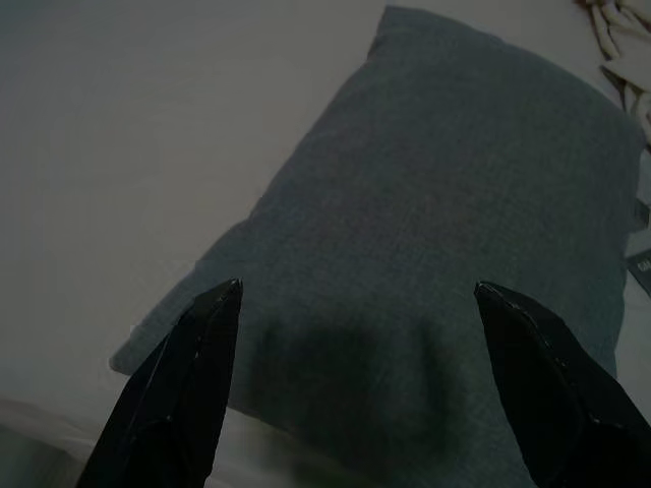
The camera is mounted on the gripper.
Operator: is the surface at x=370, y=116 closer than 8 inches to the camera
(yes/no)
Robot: no
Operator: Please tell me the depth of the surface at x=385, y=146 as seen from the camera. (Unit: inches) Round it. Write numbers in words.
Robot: nine inches
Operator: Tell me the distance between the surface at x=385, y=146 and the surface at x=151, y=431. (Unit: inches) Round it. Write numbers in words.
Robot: eight inches
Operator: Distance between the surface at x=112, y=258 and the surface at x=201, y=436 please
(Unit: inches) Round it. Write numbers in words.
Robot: eleven inches
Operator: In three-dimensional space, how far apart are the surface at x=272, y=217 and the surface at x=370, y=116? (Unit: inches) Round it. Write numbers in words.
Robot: four inches
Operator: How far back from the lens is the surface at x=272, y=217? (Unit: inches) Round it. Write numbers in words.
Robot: nine inches
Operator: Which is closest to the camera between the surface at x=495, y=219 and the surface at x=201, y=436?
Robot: the surface at x=201, y=436
